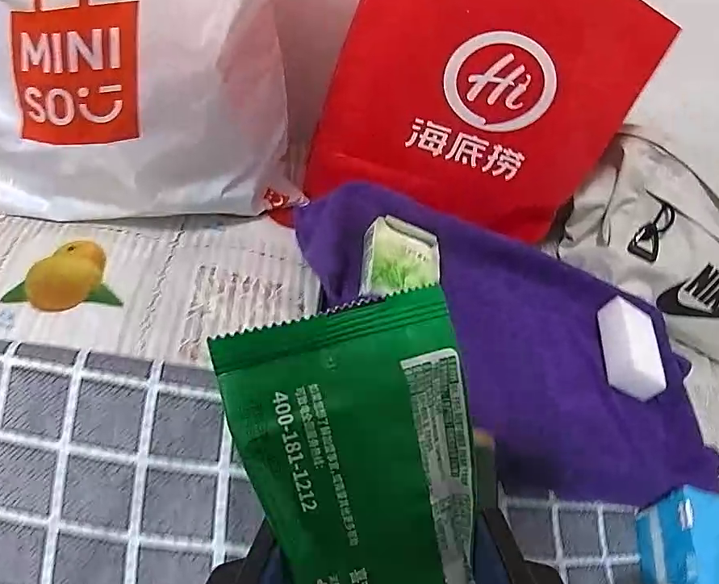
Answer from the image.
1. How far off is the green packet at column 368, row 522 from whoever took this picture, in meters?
0.102 meters.
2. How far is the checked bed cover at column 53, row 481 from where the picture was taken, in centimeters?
19.7 centimeters.
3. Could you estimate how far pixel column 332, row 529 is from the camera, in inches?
3.9 inches.
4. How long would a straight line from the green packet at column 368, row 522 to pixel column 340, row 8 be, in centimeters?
42.8 centimeters.
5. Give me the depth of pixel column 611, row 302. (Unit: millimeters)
410 millimeters.
